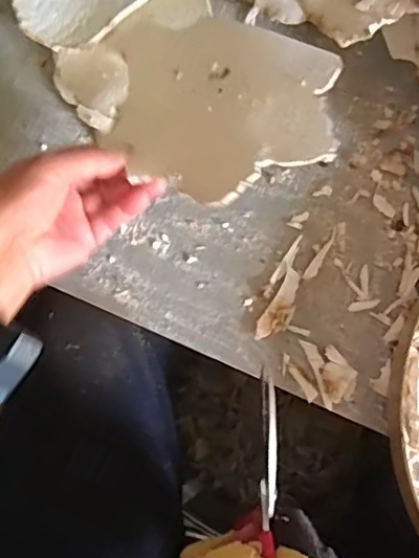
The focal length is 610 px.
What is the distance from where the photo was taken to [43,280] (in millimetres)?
381

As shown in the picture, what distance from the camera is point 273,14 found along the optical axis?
484 mm

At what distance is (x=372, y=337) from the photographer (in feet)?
1.432

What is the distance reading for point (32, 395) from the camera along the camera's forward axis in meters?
0.517

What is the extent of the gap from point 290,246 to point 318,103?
0.361 feet

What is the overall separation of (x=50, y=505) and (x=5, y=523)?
3.4 centimetres

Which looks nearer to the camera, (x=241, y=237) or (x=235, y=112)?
(x=235, y=112)

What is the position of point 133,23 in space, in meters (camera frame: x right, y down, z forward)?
(-0.057, -0.197, 0.482)

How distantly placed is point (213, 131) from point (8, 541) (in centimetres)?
34.2

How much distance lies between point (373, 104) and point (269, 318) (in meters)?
0.192

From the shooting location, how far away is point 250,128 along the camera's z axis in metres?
0.390

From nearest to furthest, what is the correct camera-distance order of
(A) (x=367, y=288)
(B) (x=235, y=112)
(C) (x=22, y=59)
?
(B) (x=235, y=112) → (A) (x=367, y=288) → (C) (x=22, y=59)

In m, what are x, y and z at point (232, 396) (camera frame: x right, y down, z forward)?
(0.033, 0.161, 0.837)

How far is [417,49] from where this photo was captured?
0.452 m

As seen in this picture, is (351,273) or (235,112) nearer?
(235,112)

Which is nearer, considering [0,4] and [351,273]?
[351,273]

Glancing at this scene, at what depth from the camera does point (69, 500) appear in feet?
1.639

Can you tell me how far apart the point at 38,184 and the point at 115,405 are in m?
0.216

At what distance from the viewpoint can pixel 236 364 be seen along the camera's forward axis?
1.456ft

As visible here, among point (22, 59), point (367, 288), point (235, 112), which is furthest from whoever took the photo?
point (22, 59)

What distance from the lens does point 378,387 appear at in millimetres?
424

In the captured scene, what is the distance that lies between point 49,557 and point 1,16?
1.404 ft

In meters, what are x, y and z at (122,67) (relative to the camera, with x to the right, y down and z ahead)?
(-0.063, -0.157, 0.467)
